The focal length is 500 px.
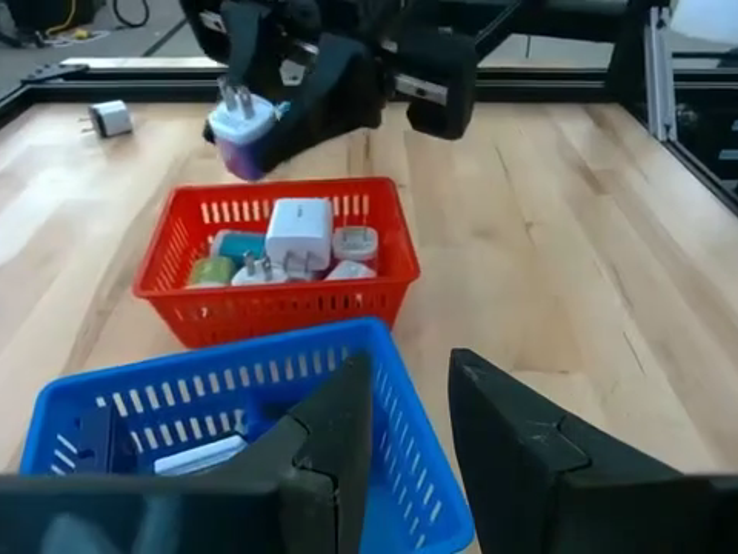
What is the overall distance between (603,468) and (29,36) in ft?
16.310

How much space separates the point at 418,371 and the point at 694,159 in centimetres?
40.5

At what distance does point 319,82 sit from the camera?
0.839 feet

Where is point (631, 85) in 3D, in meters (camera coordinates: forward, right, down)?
(0.597, 0.316, -0.230)

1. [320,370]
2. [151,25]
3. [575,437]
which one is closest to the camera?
[575,437]

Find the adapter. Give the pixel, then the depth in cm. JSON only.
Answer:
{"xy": [243, 126], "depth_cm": 24.9}

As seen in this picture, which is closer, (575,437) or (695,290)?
(575,437)

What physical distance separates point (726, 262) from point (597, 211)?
0.102 meters

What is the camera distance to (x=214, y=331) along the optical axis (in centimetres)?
28.6

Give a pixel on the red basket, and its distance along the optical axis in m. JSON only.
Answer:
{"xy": [182, 293], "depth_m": 0.263}

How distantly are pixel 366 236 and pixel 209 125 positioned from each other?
4.81 inches

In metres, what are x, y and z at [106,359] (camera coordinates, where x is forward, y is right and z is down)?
(0.298, -0.158, 0.050)

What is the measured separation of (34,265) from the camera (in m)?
0.368

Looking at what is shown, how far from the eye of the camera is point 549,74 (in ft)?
2.134

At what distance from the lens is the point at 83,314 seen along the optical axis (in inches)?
12.89

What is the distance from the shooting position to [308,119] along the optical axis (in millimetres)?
259

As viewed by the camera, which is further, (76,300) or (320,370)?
(76,300)

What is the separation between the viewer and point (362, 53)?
0.827 feet

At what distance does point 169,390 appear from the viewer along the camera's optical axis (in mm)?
229
